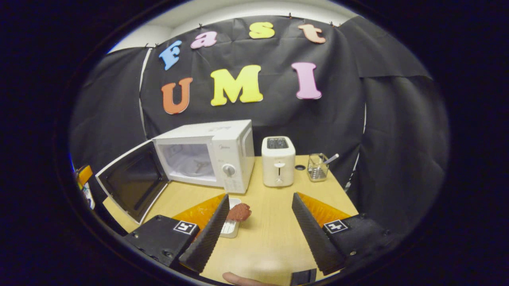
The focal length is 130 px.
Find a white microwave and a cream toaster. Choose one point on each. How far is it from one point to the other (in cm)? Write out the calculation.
White microwave: at (200, 154), depth ≈ 59.6 cm
Cream toaster: at (278, 149), depth ≈ 47.9 cm
Offset in the image plane ≈ 36.5 cm
Depth offset = 59.6 - 47.9 = 11.7 cm
Total distance = √(offset in the image plane² + depth offset²) = √(36.5² + 11.7²) = 38.3 cm
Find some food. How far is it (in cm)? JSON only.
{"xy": [243, 211], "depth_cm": 25.8}
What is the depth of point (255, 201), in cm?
40.7
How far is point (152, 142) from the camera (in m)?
0.41
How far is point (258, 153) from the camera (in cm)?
88.4
